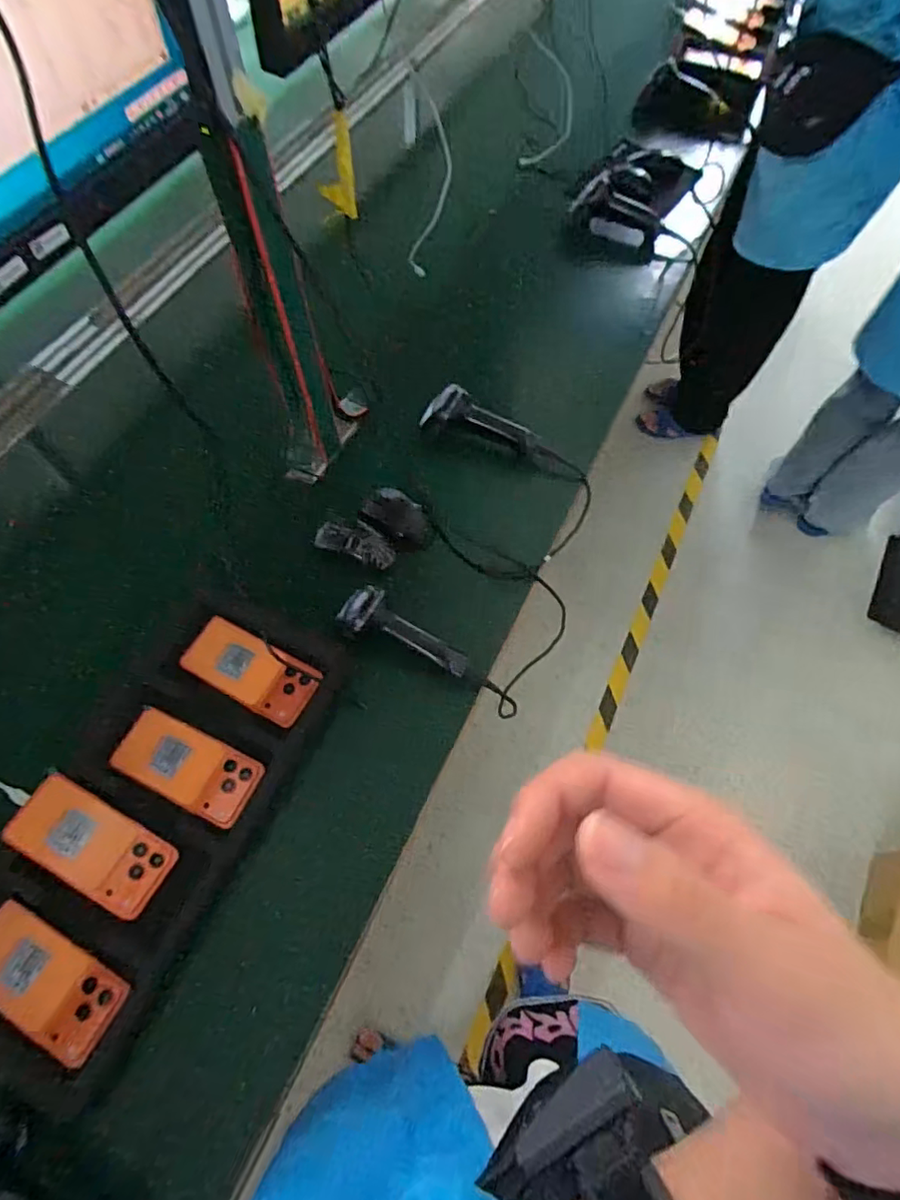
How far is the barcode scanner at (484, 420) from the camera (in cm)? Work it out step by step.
Edge pixels: (422, 413), (538, 443)
True size parallel to the image plane ≈ 17.5 cm
Size in pixels = sqrt((538 - 422)^2 + (443 - 413)^2) = 120 px
Focal length ≈ 590 px
Distance = focal length * true size / size in pixels = 590 * 17.5 / 120 = 86.0 cm
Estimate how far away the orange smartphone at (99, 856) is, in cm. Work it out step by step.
Edge pixels: (24, 804), (157, 890)
True size parallel to the image plane ≈ 17.0 cm
Size in pixels = sqrt((157 - 24)^2 + (890 - 804)^2) = 158 px
Distance = focal length * true size / size in pixels = 590 * 17.0 / 158 = 63.5 cm
